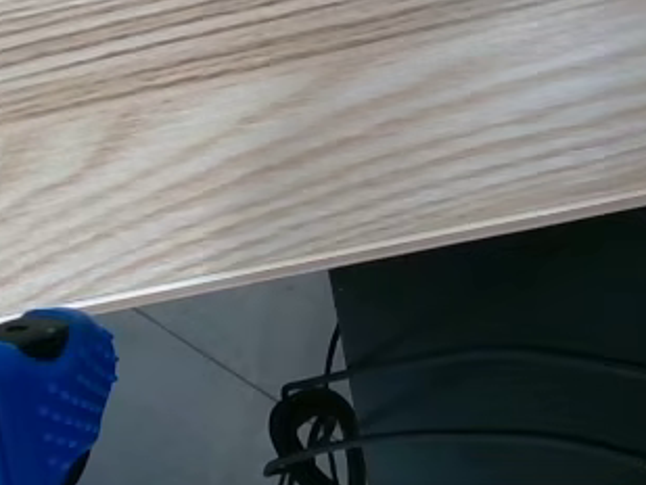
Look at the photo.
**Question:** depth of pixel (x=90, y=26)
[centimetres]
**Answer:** 16 centimetres.

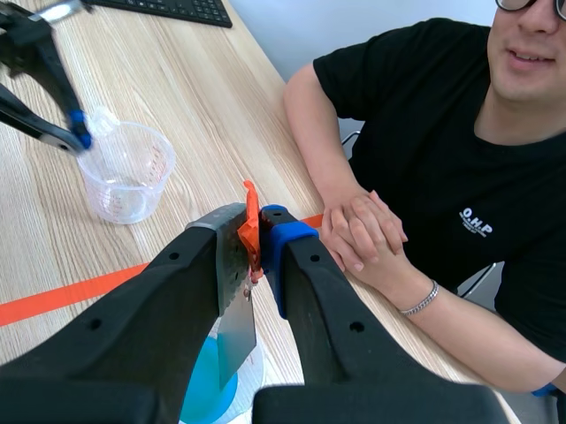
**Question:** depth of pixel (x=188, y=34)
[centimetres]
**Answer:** 67 centimetres.

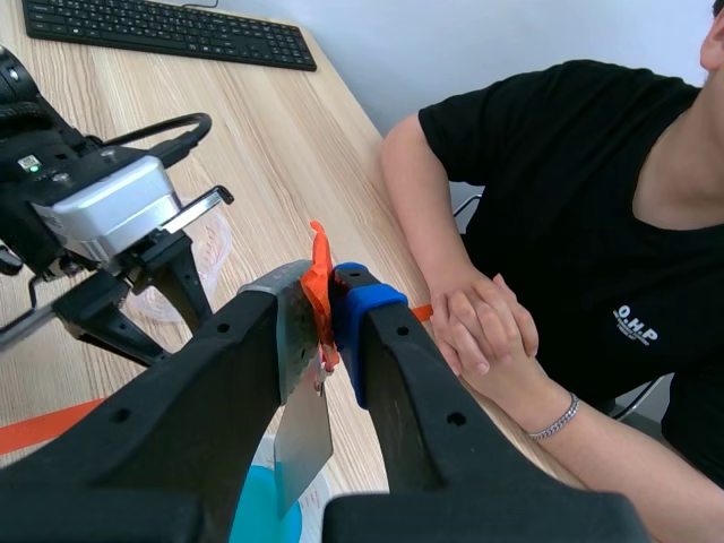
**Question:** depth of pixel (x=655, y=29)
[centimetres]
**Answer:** 73 centimetres.

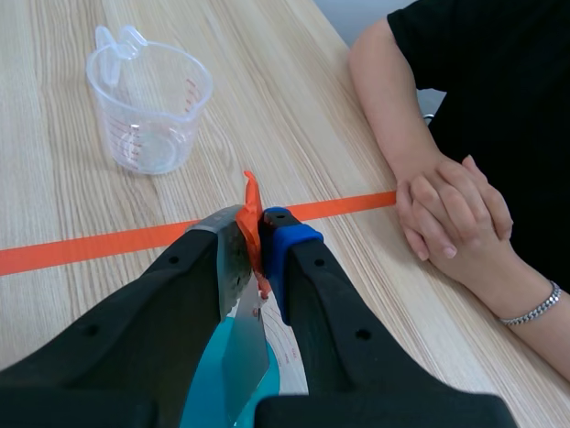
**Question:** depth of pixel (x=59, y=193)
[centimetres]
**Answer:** 29 centimetres.

